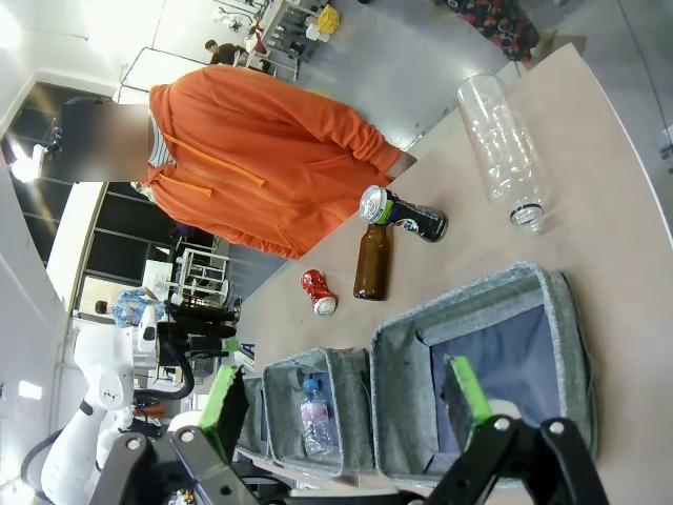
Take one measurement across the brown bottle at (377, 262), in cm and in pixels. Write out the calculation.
Physical span ~ 5.3 cm
Endpoints: (359, 260), (388, 264)
Span in pixels = sqrt((388 - 359)**2 + (264 - 260)**2) = 29 px
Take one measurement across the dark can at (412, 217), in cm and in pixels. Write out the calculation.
Physical span ~ 14.1 cm
Endpoints: (360, 200), (446, 229)
Span in pixels = sqrt((446 - 360)**2 + (229 - 200)**2) = 91 px
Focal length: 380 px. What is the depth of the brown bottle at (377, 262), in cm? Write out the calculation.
Distance = focal length * physical span / span in pixels = 380 * 5.3 / 29 = 69.4 cm
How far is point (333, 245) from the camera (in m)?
0.89
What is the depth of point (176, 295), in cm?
539.3
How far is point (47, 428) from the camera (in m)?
4.09
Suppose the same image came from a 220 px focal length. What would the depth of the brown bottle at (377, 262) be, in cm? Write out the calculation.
Distance = focal length * physical span / span in pixels = 220 * 5.3 / 29 = 40.2 cm
